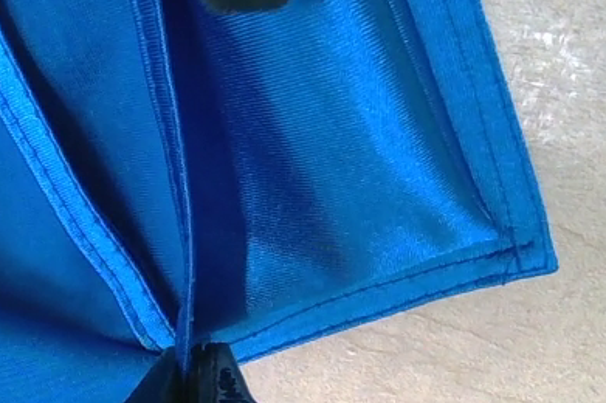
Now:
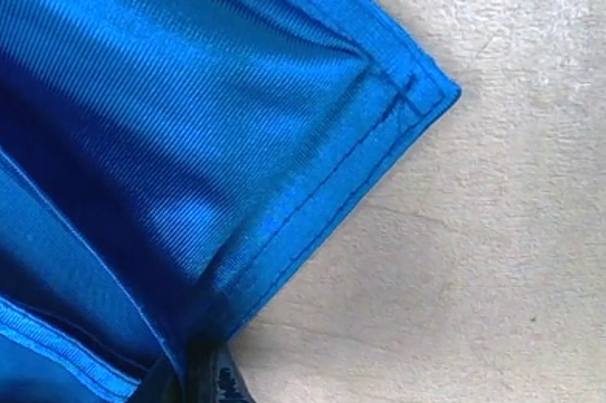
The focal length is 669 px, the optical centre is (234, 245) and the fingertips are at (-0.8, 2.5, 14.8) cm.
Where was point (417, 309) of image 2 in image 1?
[537, 312]
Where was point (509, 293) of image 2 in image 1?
out of view
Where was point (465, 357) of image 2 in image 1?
[566, 360]
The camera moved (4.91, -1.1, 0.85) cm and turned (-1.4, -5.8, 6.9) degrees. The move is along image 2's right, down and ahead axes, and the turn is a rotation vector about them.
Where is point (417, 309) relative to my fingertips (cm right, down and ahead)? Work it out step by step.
Same point in image 1: (537, 312)
Lens distortion: small
With the camera's turn undone = (537, 312) rotated by (1.4, 5.8, -6.9) degrees = (627, 256)
Parallax in x = 627 - 417 = 210 px
Pixels from centre = 627 - 234 = 393 px
Depth = (focal length * move right - pixels from centre * move ahead) / parallax = (669 * 4.91 - 393 * 0.85) / 210 = (3284.79 - 334.05) / 210 = 2950.74 / 210 = 14.1 cm
Right of the camera = (x - centre x) * depth / focal length = (417 - 234) * 14.1 / 669 = 3.9 cm
Down from the camera = (y - centre y) * depth / focal length = (309 - 245) * 14.1 / 669 = 1.3 cm
From the fingertips = (right, down, depth) - fingertips = (3.9, 1.3, 14.1) - (-0.8, 2.5, 14.8) = (4.7, -1.2, -0.7) cm
Would closing now pinch that exact spot? maybe
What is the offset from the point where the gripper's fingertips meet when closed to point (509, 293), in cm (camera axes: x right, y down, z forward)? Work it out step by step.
Same point in image 1: out of view, so can't triangulate
Estimated depth ~ 13.5 cm
Right of the camera = (x - centre x) * depth / focal length = (509 - 234) * 13.5 / 669 = 5.5 cm
Down from the camera = (y - centre y) * depth / focal length = (293 - 245) * 13.5 / 669 = 1.0 cm
From the fingertips = (right, down, depth) - fingertips = (5.5, 1.0, 13.5) - (-0.8, 2.5, 14.8) = (6.3, -1.5, -1.3) cm
Would closing now pinch that exact spot? no
